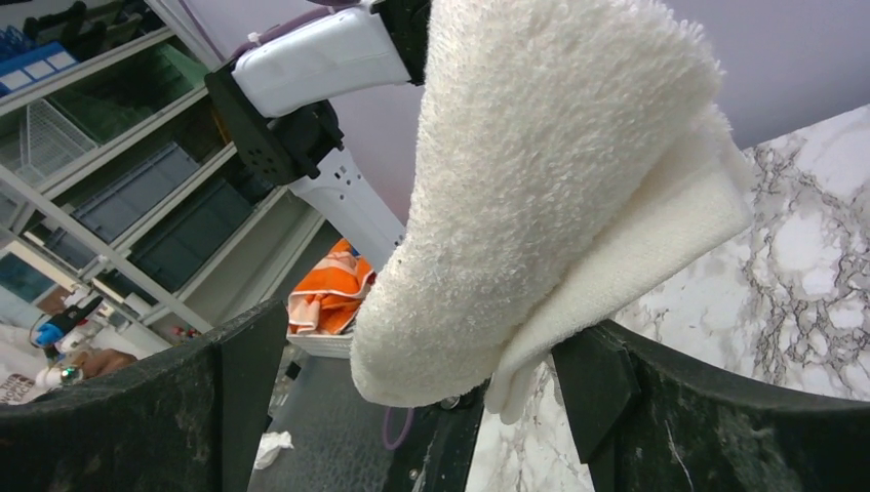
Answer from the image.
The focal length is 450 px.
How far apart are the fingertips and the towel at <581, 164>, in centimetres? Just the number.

8.0

